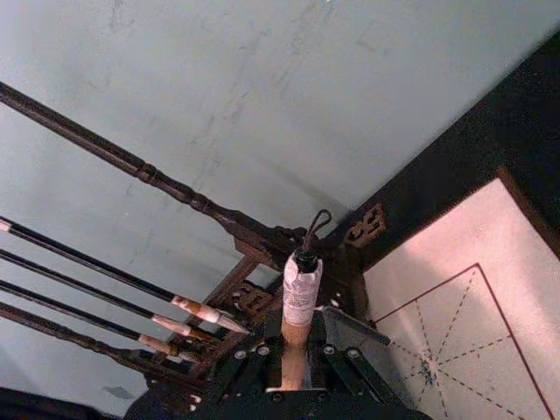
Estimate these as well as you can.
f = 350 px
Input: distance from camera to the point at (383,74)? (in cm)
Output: It's roughly 29 centimeters from the lens.
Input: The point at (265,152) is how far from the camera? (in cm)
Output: The depth is 35 centimeters.
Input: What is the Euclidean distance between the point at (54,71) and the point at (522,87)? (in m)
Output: Looks like 0.39 meters.
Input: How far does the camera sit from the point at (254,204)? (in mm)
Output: About 398 millimeters from the camera.
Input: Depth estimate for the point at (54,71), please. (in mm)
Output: Roughly 308 millimeters from the viewpoint.
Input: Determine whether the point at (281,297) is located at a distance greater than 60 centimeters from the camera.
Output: No.
